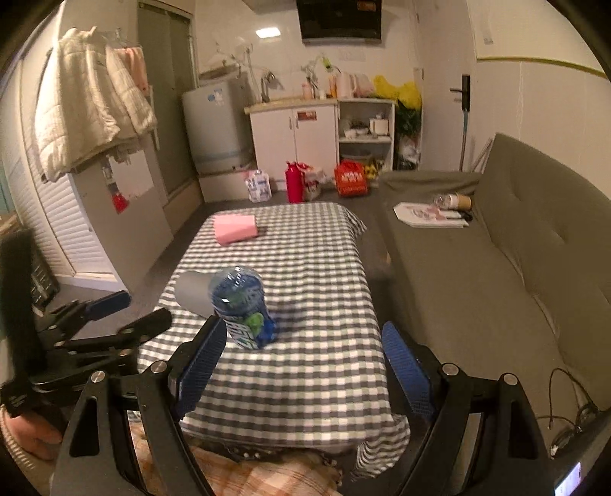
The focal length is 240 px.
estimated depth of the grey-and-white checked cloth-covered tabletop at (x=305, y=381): 272 mm
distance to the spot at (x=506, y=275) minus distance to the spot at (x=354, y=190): -1165 mm
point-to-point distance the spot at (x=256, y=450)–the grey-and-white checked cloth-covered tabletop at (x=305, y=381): 118 mm
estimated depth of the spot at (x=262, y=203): 1888 mm
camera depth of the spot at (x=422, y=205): 1021 mm
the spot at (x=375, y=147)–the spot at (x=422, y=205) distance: 1168 mm
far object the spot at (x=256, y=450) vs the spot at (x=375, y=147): The spot at (x=375, y=147)
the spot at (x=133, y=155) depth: 1081 mm
